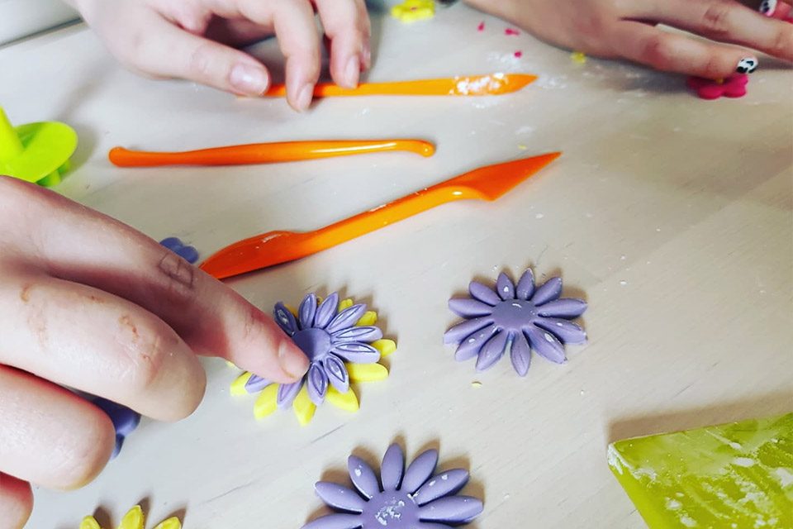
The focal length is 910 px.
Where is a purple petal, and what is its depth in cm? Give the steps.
Pixel: (441, 486)
Opposite edges: (415, 499), (467, 473)
Size in pixels = √((467 − 415)² + (499 − 473)²) = 58 px
Physical size ≈ 1.7 cm
Distance = focal length × physical size ÷ size in pixels = 910 × 1.7 ÷ 58 = 26.7 cm
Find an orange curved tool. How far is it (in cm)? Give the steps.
Pixel: (371, 219)
Opposite edges: (202, 269), (559, 154)
Size in pixels = √((559 − 202)² + (269 − 154)²) = 375 px
Physical size ≈ 13.9 cm
Distance = focal length × physical size ÷ size in pixels = 910 × 13.9 ÷ 375 = 33.7 cm
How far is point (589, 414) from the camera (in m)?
0.271
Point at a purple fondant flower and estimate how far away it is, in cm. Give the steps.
Pixel: (515, 322)
Opposite edges: (447, 331), (586, 309)
Size in pixels = √((586 − 447)² + (331 − 309)²) = 141 px
Physical size ≈ 4.6 cm
Distance = focal length × physical size ÷ size in pixels = 910 × 4.6 ÷ 141 = 29.7 cm
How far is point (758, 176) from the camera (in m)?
0.339
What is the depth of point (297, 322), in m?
0.306
